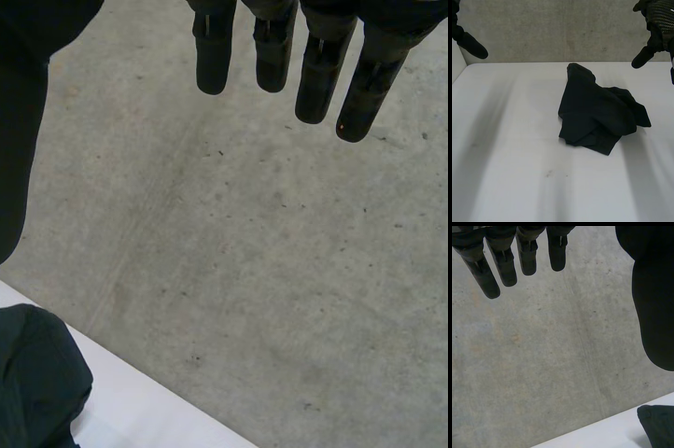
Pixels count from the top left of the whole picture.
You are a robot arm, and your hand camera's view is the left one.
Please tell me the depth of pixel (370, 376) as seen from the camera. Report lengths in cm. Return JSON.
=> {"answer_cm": 62.1}
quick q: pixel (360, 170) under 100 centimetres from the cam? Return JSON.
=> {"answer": true}
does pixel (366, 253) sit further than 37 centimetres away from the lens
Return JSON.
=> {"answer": true}
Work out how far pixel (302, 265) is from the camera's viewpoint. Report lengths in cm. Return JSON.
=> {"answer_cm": 64.0}
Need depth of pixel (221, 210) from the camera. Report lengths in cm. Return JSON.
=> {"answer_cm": 66.2}
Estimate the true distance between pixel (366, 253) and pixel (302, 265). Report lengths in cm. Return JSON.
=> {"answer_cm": 10.6}
